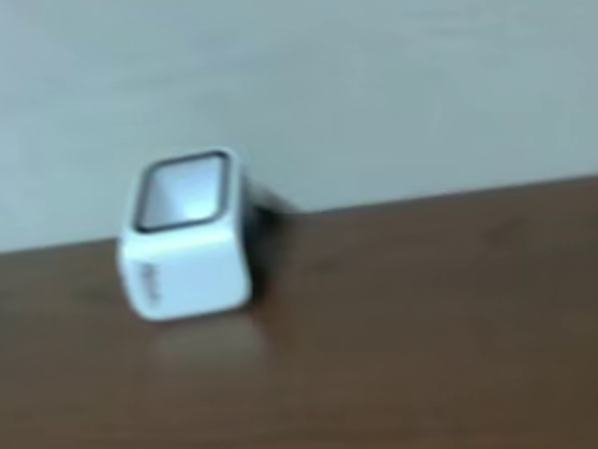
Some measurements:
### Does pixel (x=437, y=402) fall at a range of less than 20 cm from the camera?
no

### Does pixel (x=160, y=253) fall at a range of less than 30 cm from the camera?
no

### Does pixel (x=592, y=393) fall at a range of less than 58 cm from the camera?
yes

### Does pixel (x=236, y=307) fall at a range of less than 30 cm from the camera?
no

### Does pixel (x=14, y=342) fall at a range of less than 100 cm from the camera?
yes

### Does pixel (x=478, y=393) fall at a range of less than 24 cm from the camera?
no

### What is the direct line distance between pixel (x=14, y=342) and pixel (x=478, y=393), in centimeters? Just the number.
36.2

